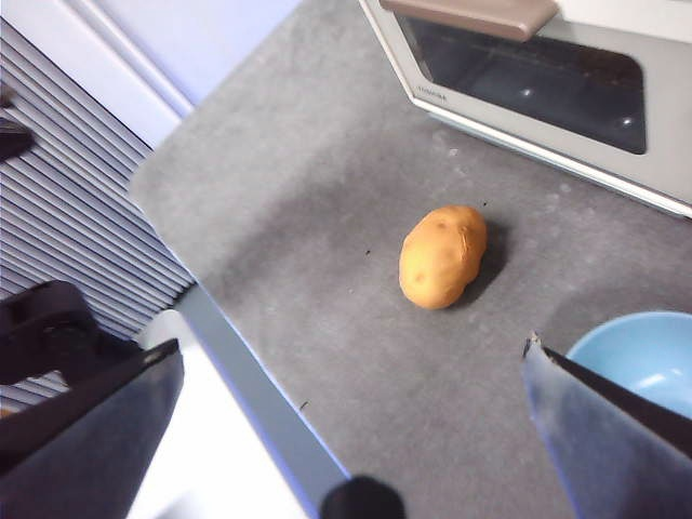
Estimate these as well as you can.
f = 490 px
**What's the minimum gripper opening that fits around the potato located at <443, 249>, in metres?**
approximately 0.090 m

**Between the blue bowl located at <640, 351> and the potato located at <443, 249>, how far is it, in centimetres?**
approximately 14.9 cm

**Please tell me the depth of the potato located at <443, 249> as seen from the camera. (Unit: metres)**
approximately 0.385 m

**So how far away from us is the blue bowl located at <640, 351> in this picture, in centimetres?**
approximately 31.6 cm

